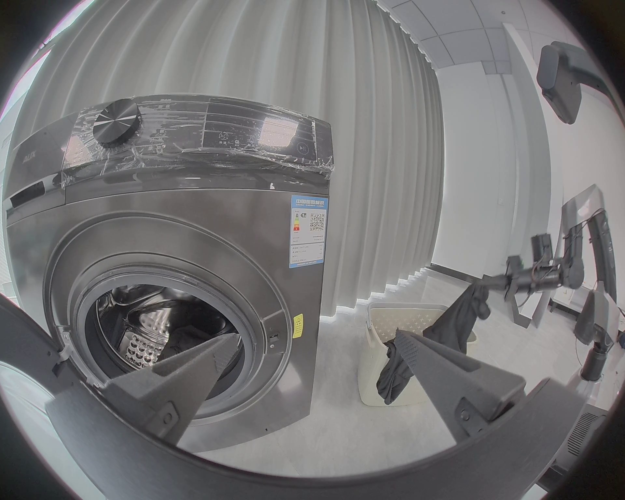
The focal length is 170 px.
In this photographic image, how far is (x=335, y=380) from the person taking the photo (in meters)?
0.621

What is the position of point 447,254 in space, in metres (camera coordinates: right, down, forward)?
(1.800, 0.052, 1.879)

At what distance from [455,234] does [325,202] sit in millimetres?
2363

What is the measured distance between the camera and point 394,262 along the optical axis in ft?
4.663

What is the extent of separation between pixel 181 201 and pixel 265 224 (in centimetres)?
10.8

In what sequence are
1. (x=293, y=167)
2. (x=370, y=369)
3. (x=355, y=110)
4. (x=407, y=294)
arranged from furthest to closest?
(x=407, y=294) > (x=355, y=110) > (x=370, y=369) > (x=293, y=167)

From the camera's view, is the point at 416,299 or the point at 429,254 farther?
the point at 429,254

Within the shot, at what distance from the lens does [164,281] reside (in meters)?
0.171

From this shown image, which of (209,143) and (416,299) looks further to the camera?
(416,299)

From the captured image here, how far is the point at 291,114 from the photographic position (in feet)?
0.662

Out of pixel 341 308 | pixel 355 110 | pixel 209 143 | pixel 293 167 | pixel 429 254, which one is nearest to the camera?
pixel 209 143

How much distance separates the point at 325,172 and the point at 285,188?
0.069 m

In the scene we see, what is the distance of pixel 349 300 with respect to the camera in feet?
3.708

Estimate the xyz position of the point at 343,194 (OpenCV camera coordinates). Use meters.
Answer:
(0.164, -0.292, 0.848)

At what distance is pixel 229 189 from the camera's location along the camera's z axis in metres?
0.185

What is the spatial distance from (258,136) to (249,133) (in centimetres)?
1.2

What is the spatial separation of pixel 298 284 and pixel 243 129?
24.1cm

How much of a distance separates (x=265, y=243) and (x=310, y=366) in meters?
0.324

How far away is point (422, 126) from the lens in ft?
3.875

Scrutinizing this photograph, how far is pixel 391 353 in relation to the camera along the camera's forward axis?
1.238ft

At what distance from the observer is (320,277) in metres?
0.299

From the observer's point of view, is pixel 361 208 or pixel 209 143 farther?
pixel 361 208

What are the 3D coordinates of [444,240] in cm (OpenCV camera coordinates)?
(175.9, -12.6, 190.5)
